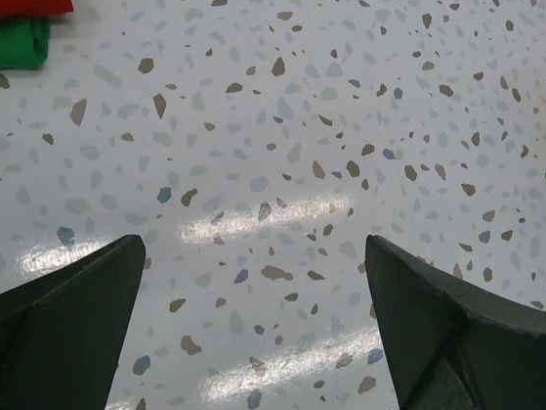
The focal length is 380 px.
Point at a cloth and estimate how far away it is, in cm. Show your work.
Location: (12, 43)
Opposite edges: (0, 21), (3, 68)
Apparent span = √((3 - 0)² + (68 - 21)²) = 47 px
Physical span ≈ 3.9 cm
Distance = focal length · physical span / apparent span = 380 · 3.9 / 47 = 31.5 cm
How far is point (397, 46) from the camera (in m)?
0.47
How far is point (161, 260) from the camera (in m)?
0.34
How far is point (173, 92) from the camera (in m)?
0.38
